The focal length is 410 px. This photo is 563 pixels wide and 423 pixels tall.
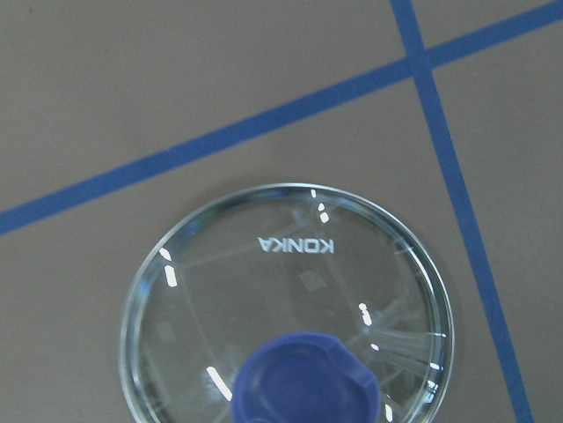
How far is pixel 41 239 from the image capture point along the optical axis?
0.204 m

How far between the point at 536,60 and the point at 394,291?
14.1cm

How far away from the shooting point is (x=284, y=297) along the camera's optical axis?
0.713ft

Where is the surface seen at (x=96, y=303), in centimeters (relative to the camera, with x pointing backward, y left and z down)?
(-21.2, 9.6, 4.7)

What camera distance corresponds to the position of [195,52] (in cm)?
19.8

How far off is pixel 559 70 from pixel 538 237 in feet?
0.294

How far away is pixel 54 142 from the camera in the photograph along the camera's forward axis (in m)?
0.198

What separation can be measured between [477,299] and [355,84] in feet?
0.444

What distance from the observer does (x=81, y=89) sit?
19.6 cm

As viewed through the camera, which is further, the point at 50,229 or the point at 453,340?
the point at 453,340

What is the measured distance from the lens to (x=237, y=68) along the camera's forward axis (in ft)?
0.657

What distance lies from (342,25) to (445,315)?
0.534 feet

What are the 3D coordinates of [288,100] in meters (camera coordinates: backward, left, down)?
(-0.204, -0.003, -0.057)

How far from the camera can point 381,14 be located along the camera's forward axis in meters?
0.202

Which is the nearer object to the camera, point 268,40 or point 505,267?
point 268,40

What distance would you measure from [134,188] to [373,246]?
0.417 feet

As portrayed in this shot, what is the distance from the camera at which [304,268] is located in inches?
8.50

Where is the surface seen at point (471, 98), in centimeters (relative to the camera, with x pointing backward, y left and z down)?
(-21.1, -9.8, -5.9)

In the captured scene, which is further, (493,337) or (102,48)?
(493,337)

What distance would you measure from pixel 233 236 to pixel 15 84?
12.6 centimetres

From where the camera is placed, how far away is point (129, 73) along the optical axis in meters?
0.196
